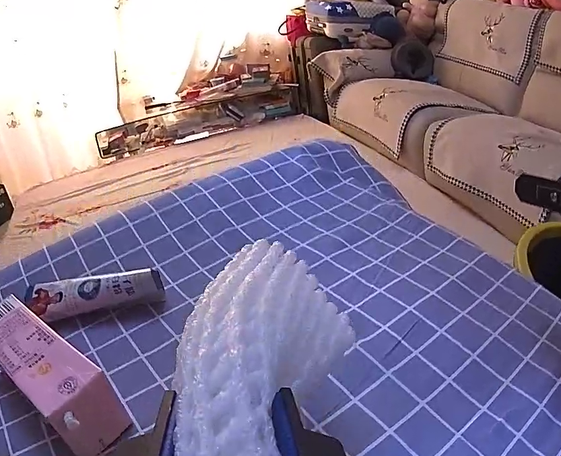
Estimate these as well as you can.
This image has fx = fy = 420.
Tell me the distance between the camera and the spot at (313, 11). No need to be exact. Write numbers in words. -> two hundred twenty-three centimetres
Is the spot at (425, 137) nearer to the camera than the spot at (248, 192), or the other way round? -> the spot at (248, 192)
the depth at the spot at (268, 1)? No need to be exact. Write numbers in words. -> two hundred fifty-one centimetres
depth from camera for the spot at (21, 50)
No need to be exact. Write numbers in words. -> two hundred two centimetres
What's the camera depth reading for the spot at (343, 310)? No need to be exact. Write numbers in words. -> twenty-seven centimetres
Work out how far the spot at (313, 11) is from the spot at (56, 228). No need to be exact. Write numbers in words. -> one hundred eighty-four centimetres
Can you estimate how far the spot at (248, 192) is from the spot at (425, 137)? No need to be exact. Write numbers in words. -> one hundred thirty-one centimetres
